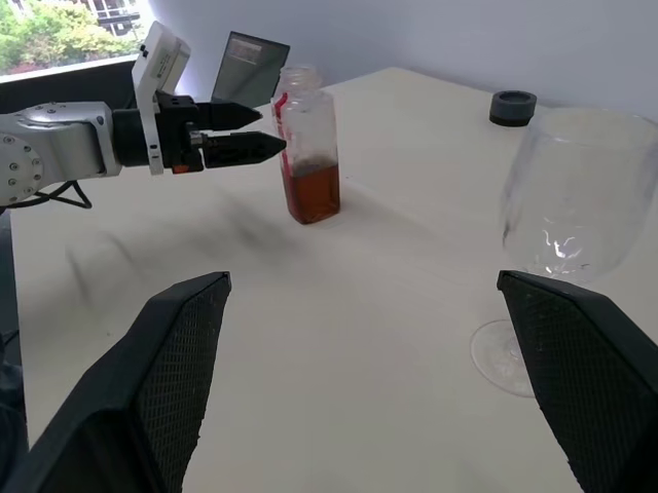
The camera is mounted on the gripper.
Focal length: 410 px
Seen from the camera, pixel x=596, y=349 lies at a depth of 3 inches.
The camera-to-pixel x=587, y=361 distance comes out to 3 inches.
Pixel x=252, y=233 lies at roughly 17 inches from the camera.
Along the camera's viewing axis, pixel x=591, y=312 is 3 inches out.
